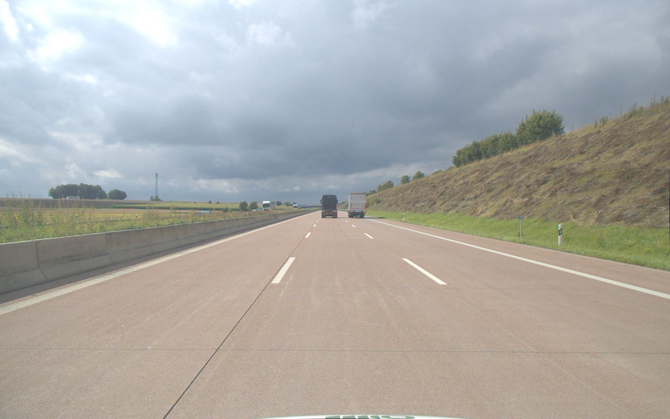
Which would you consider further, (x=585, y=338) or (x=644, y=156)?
(x=644, y=156)

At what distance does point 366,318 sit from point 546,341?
2425mm

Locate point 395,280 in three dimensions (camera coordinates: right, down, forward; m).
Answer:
(1.19, 1.52, 12.10)

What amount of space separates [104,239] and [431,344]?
11.0 m

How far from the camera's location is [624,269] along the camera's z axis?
14818mm

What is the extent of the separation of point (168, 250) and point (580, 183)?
98.7 ft

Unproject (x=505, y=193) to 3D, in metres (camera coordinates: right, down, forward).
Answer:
(16.02, -1.16, 54.68)

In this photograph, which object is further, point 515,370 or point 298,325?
point 298,325

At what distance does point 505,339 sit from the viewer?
22.0 ft

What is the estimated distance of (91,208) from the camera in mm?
14113

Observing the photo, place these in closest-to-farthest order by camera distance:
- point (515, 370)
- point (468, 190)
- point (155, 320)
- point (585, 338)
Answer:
point (515, 370), point (585, 338), point (155, 320), point (468, 190)

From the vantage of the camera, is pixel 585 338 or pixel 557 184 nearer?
pixel 585 338

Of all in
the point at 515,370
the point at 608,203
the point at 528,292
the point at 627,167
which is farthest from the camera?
the point at 627,167

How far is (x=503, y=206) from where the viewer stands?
49241mm

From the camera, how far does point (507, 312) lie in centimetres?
848

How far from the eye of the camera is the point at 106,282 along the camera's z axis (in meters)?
11.3

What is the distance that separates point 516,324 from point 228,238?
21148 millimetres

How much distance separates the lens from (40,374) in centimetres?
520

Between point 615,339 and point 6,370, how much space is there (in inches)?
262

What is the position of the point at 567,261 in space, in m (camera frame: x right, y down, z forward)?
(6.88, 1.59, 17.09)

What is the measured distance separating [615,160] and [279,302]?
36.1m

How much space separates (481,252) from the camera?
2002 cm

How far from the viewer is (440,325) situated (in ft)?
24.7
